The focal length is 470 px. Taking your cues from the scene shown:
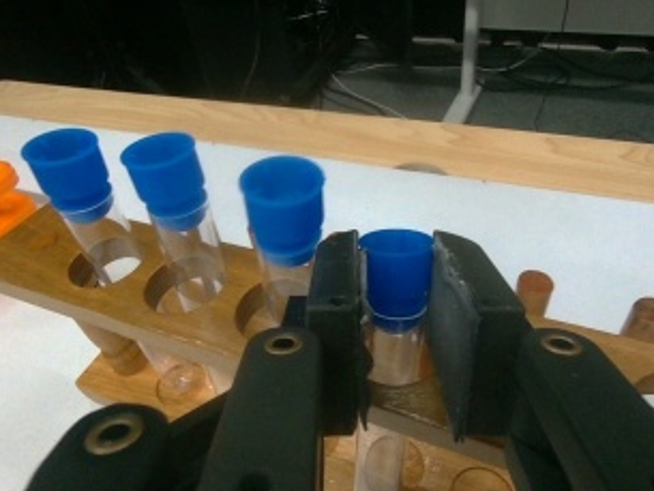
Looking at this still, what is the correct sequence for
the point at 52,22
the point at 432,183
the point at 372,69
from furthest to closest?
the point at 372,69
the point at 52,22
the point at 432,183

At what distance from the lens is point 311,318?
0.070 meters

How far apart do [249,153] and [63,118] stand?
0.814ft

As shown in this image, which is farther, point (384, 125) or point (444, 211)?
point (384, 125)

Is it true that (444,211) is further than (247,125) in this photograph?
No

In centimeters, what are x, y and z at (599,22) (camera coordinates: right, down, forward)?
(80.2, -65.7, 132.8)

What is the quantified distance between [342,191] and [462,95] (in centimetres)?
143.6

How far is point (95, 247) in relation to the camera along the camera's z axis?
128 millimetres

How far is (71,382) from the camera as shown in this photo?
215 millimetres

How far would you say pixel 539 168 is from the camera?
1.034 feet

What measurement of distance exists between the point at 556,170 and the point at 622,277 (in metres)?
0.119

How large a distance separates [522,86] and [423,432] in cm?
181.2

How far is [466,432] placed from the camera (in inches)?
2.92

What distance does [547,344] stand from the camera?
67 millimetres

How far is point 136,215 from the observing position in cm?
30.3

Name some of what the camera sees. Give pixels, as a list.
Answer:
- capped tube (395, 273)

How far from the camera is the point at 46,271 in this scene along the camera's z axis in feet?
0.463

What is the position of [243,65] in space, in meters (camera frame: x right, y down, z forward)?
(-0.264, -0.573, 1.497)
